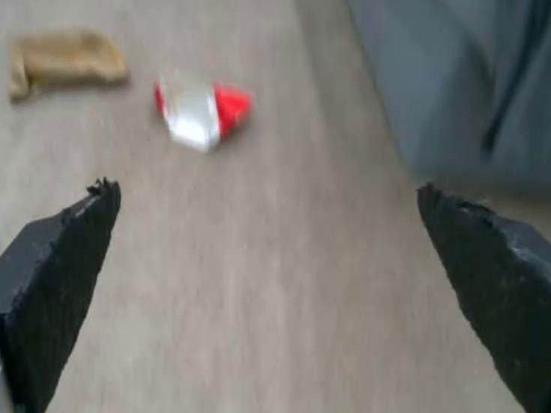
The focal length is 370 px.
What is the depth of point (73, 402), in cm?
34.3
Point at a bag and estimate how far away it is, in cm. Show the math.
Pixel: (64, 60)
Edge pixels: (10, 69), (118, 50)
Apparent size = sqrt((118 - 10)**2 + (69 - 50)**2) = 110 px
True size ~ 16.3 cm
Depth = focal length * true size / apparent size = 370 * 16.3 / 110 = 54.8 cm
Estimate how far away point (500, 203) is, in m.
0.530
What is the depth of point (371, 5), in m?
0.700
